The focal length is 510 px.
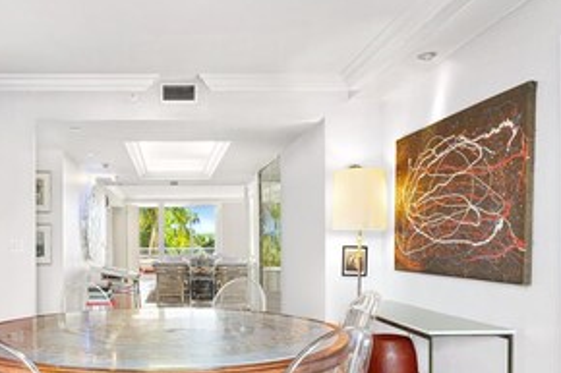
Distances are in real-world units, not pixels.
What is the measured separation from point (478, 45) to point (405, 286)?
1.81m

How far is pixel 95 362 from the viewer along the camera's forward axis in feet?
5.08

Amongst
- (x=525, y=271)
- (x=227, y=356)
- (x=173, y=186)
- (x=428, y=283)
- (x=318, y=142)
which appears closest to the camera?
(x=227, y=356)

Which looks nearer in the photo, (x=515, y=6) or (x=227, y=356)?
(x=227, y=356)

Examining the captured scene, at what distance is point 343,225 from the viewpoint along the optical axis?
14.1ft

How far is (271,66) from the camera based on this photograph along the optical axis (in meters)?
4.42

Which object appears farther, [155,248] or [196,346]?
[155,248]

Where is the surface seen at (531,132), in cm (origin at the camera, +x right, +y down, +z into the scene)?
(124, -25, 304)

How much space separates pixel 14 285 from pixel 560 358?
3921mm

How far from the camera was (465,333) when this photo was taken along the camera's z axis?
117 inches

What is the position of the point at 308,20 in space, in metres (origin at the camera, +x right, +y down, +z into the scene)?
(0.13, -1.06, 3.58)

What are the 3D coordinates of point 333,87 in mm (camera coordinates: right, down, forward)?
(397, -829, 4794)

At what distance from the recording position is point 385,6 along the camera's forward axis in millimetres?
3486

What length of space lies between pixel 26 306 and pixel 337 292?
277cm

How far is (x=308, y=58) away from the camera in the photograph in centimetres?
430

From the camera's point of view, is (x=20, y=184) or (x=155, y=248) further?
(x=155, y=248)

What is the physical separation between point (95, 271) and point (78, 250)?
143 cm

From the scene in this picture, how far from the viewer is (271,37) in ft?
12.5

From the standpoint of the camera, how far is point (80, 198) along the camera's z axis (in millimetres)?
6877

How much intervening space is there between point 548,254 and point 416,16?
1.62 meters

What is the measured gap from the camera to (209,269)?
933 cm

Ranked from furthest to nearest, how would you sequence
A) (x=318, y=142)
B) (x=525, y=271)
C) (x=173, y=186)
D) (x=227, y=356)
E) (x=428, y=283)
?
(x=173, y=186)
(x=318, y=142)
(x=428, y=283)
(x=525, y=271)
(x=227, y=356)

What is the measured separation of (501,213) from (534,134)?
45 cm
